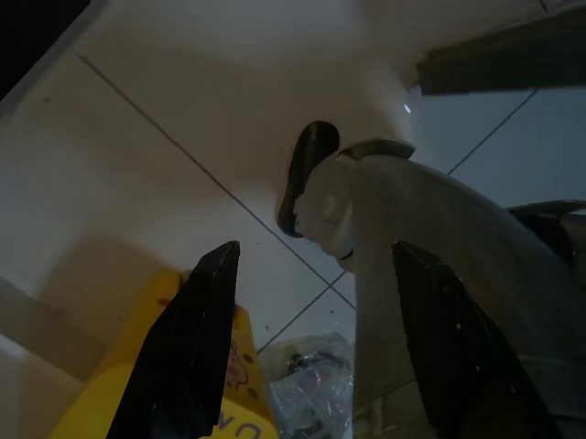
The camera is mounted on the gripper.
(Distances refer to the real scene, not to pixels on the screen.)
A straight line from the spot at pixel (77, 84) to the spot at pixel (519, 423) would be 58 cm long.
The camera sees the spot at pixel (483, 167) at a depth of 63 cm.
Along the camera's viewing axis, the spot at pixel (27, 186) is 52 cm out.
Of the spot at pixel (498, 347) and the spot at pixel (77, 84), the one in front from the camera's view is the spot at pixel (498, 347).
From the lens, the spot at pixel (297, 118) is about 55 cm away.
Measured point to point, the spot at pixel (498, 347) and the spot at pixel (383, 67) are 55 cm apart.
The distance from the spot at pixel (297, 118) to the spot at pixel (483, 167) is 34 cm.
